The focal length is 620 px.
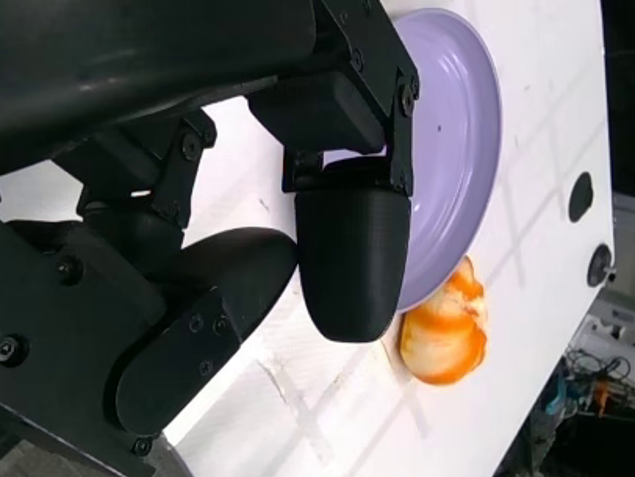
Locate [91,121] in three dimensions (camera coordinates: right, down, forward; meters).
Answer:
(-0.025, -0.013, 0.067)

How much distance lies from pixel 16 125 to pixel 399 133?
0.094 meters

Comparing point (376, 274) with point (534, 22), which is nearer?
point (376, 274)

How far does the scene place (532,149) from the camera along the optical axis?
0.572m

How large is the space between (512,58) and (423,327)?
0.760 ft

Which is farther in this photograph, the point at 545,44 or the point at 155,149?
the point at 545,44

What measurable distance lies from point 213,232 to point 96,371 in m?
0.230

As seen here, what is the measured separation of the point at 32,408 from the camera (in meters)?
0.084

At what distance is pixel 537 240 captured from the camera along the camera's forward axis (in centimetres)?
63.6

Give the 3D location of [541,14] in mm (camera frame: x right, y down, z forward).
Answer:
(191, -191, 519)

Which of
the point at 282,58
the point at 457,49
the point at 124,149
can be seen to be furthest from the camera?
the point at 457,49

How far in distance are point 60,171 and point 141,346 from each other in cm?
18.1

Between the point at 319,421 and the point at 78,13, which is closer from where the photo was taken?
the point at 78,13

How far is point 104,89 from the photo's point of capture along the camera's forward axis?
0.066 m

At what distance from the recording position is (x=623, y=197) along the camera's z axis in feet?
3.464

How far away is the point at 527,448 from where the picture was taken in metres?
1.579

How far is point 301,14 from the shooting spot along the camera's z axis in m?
0.092

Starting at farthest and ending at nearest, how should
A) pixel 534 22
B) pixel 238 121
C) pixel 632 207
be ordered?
pixel 632 207, pixel 534 22, pixel 238 121

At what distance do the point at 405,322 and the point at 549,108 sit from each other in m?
0.262

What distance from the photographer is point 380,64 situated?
13.1 cm

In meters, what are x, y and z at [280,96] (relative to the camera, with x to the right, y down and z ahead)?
(-0.007, -0.029, 0.124)

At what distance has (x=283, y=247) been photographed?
134mm

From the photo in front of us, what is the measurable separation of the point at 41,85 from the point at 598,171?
742 millimetres
